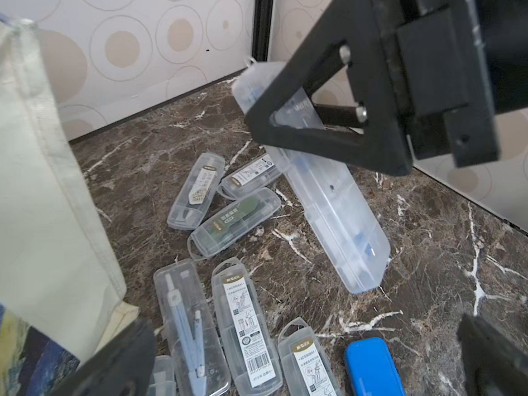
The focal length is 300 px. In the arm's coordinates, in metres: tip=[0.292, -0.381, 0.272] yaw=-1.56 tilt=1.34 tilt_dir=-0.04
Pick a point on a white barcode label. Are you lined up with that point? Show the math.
White barcode label: pixel (253, 348)
Where the gripper would land, going straight down: below the picture
Offset right in the picture ≈ -0.010 m
Offset up in the picture ≈ 0.078 m
Picture right, in the arm's axes = (cos(yaw), sin(yaw)) = (cos(-1.56), sin(-1.56)) = (0.011, -1.000)
Picture up, in the arm's axes = (-sin(yaw), cos(yaw)) = (1.000, 0.011)
Move = offset right · picture right + offset up · picture up = -0.010 · (0.011, -1.000) + 0.078 · (1.000, 0.011) = (0.078, 0.011) m
Goal = tip + move = (0.292, -0.381) + (0.078, 0.011) = (0.370, -0.370) m
Length of the move = √(0.078² + 0.011²) = 0.079 m
Lined up (within 0.02 m)? 0.079 ≥ 0.02, so no
